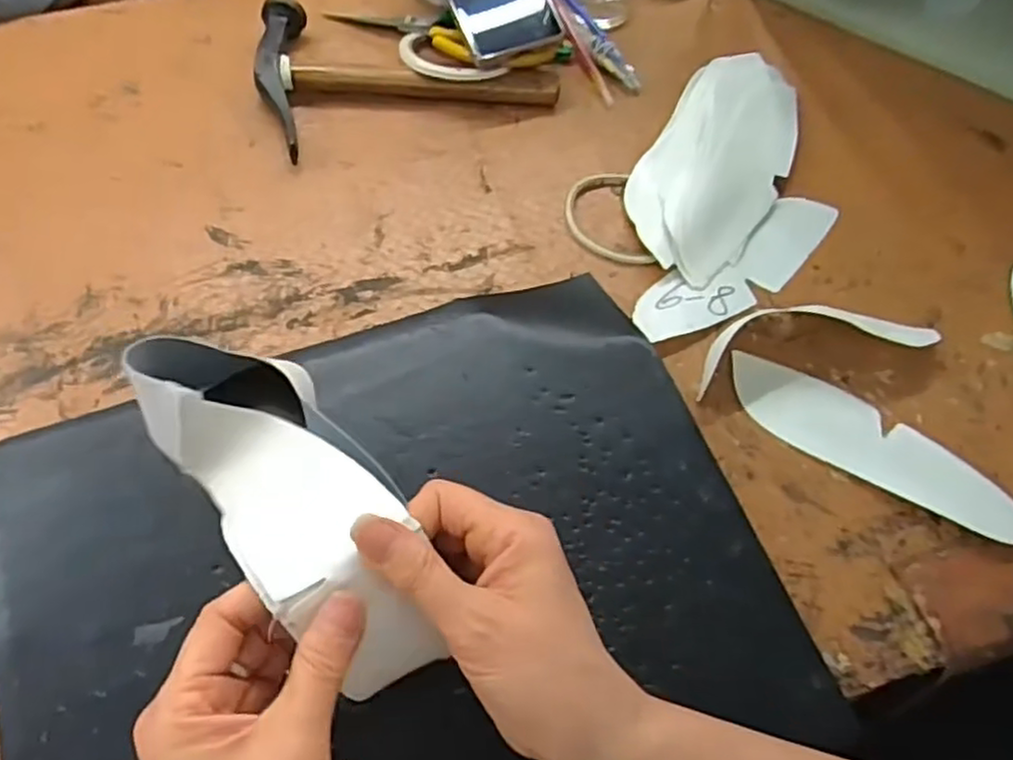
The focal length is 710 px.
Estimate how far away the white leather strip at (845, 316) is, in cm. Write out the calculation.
Endpoints: (697, 391), (940, 334)
Real size: about 16.9 cm
Size in pixels = sqrt((940 - 697)^2 + (391 - 334)^2) = 250 px
Depth = focal length * real size / size in pixels = 710 * 16.9 / 250 = 48.0 cm
